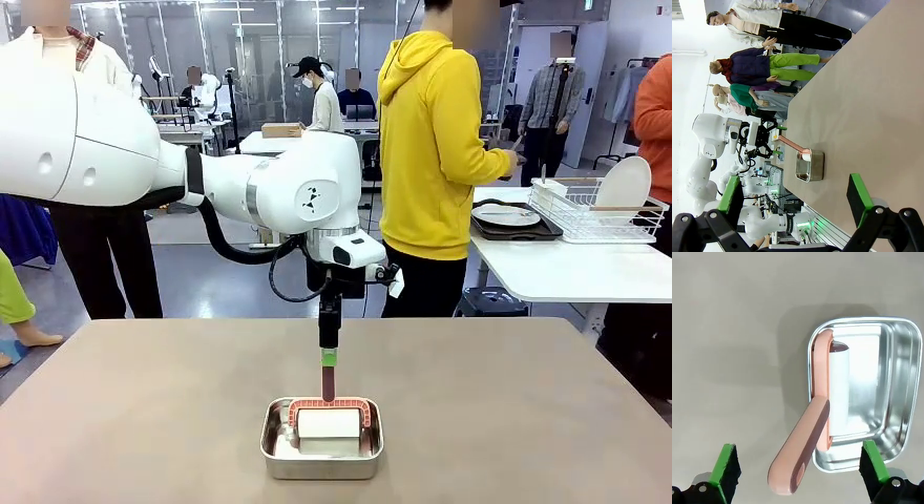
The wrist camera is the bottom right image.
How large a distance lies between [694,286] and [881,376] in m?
0.26

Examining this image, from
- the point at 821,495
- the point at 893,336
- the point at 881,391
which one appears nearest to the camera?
the point at 893,336

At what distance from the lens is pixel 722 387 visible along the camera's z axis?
0.27m

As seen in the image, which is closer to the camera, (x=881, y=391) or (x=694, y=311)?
(x=694, y=311)

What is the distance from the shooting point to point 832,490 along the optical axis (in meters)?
0.35

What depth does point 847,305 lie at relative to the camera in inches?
9.76

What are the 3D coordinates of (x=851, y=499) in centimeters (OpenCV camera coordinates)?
(10.0, 22.8, 36.4)

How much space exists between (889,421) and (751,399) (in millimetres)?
195

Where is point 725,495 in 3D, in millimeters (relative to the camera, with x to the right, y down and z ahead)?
(-39, 62, 101)

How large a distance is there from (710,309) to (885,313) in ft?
0.69

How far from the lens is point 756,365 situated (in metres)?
0.26

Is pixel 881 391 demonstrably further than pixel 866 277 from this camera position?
Yes

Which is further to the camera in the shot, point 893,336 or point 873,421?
point 873,421

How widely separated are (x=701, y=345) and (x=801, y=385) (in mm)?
132

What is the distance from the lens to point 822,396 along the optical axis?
211mm

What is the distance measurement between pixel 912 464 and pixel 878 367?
0.22 m

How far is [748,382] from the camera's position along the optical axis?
0.876 feet

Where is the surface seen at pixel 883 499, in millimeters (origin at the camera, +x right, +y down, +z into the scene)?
(40, 56, 86)

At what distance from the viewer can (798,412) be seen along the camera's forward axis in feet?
0.94

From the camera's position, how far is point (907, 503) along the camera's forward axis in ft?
0.30

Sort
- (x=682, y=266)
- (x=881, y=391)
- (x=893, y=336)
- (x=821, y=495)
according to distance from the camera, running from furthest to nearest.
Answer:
(x=821, y=495)
(x=881, y=391)
(x=893, y=336)
(x=682, y=266)

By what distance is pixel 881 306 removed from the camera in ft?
0.82

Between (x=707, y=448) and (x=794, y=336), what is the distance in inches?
7.97
